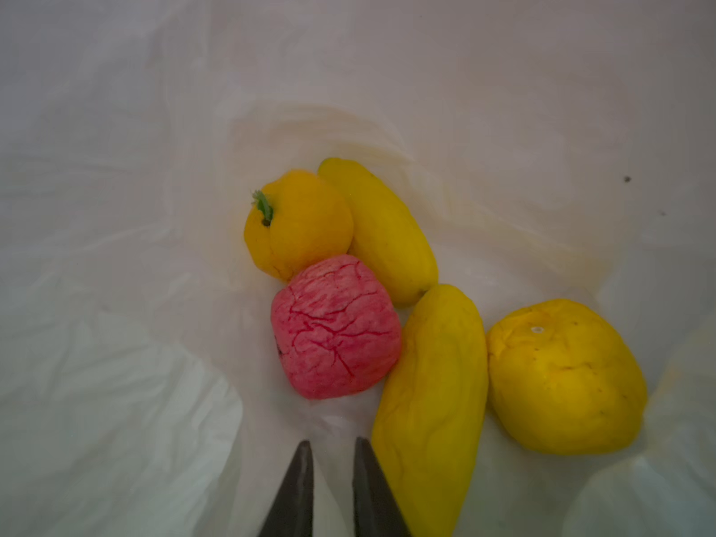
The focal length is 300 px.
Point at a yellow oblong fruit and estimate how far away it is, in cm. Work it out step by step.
Location: (390, 245)
Opposite edges: (350, 249), (403, 202)
Apparent size = √((403 - 350)² + (249 - 202)²) = 71 px
True size ≈ 4.2 cm
Depth = focal length × true size / apparent size = 300 × 4.2 / 71 = 17.7 cm
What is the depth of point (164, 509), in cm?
13.9
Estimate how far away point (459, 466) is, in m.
0.12
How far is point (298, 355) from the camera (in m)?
0.14
